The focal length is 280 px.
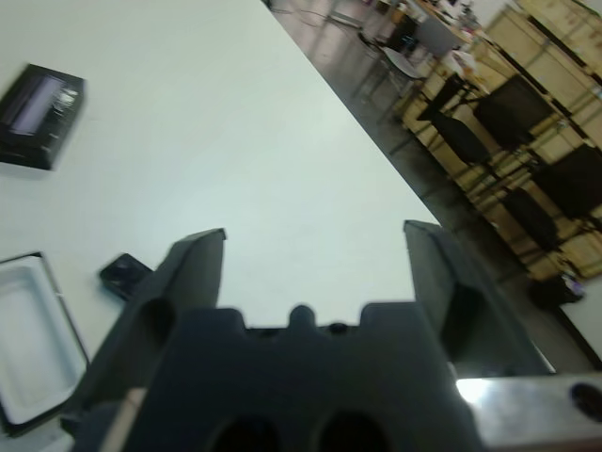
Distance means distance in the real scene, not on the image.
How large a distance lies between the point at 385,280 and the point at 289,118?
1.062 ft

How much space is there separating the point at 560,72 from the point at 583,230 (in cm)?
123.9

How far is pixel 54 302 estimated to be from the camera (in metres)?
0.185

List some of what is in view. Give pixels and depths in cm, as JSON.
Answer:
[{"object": "lid", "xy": [38, 334], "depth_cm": 18.5}]

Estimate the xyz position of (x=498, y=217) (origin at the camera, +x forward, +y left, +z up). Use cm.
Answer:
(236.9, -159.5, 20.9)

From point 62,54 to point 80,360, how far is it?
375 millimetres

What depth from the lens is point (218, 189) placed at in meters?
0.334

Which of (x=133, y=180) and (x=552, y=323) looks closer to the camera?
(x=133, y=180)

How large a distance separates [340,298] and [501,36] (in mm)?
3187

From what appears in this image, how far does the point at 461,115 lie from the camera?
7.533 ft

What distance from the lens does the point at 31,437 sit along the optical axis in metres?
0.159

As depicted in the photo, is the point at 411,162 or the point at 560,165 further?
the point at 411,162

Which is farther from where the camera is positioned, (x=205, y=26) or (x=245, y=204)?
(x=205, y=26)

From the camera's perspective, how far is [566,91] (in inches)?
81.56

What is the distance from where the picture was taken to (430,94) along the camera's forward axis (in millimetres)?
2432

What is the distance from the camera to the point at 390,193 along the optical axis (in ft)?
1.699

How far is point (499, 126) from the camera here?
2.110 meters

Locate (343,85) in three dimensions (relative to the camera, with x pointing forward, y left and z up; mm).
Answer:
(2579, -307, 1445)
